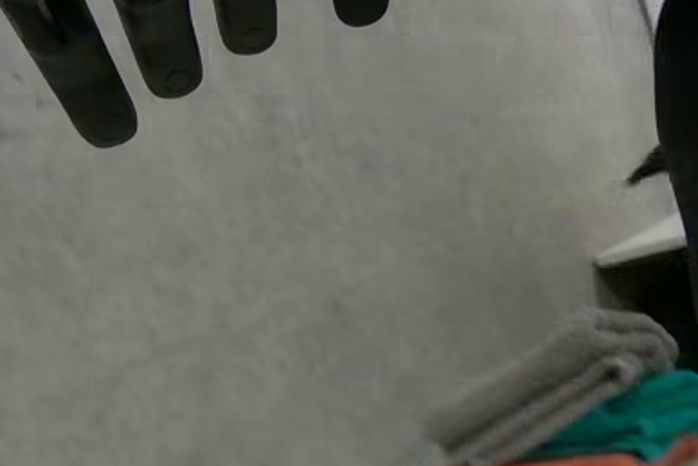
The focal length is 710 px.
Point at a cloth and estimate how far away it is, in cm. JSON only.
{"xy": [599, 357], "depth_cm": 59.3}
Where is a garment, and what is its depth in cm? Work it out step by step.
Position in the image: (675, 403)
Opposite edges: (611, 400), (636, 456)
Apparent size = sqrt((636 - 611)^2 + (456 - 400)^2) = 61 px
Actual size: about 5.0 cm
Distance from the camera = focal length * actual size / apparent size = 710 * 5.0 / 61 = 58.2 cm
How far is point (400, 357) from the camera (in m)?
1.124
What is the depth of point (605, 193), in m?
1.916
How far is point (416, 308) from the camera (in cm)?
117.9
